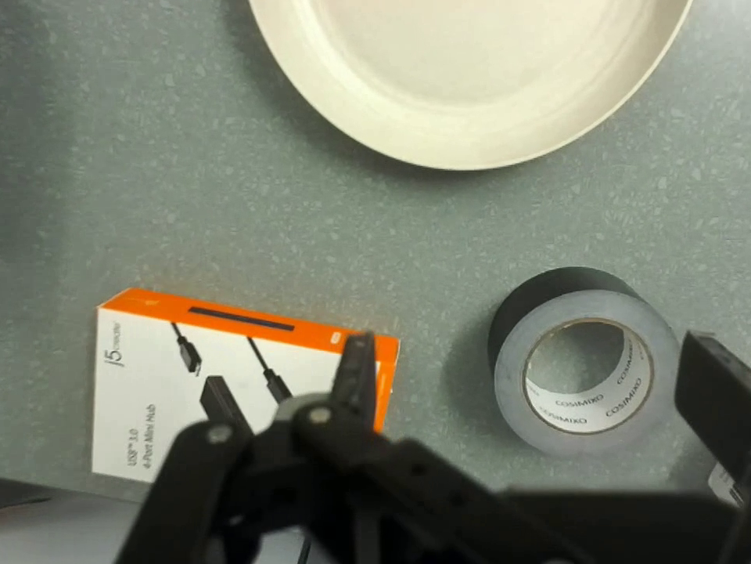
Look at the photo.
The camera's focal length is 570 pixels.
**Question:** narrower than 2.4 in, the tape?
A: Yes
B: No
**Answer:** B

